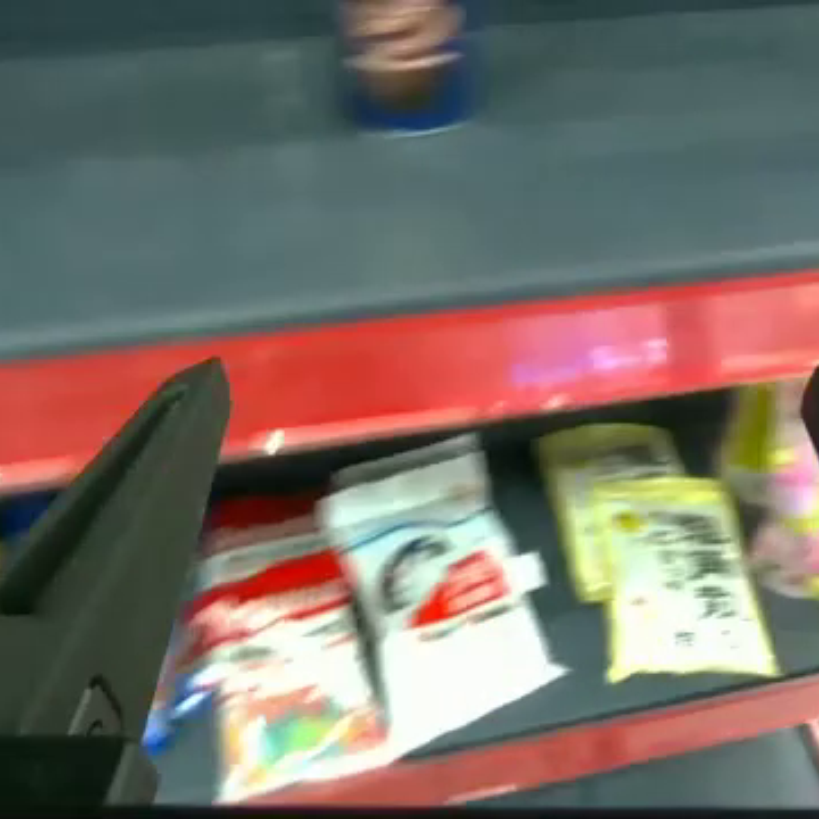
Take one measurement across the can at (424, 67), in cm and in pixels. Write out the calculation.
Actual size ≈ 6.1 cm
Endpoints: (344, 67), (472, 67)
Apparent size = 472 - 344 = 128 px
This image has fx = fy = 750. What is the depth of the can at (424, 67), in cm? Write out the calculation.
Distance = focal length × actual size / apparent size = 750 × 6.1 / 128 = 35.7 cm
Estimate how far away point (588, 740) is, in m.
0.590
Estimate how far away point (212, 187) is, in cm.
33.0
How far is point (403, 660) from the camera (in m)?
0.585
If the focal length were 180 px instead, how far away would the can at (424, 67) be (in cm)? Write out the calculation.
Distance = focal length × actual size / apparent size = 180 × 6.1 / 128 = 8.6 cm
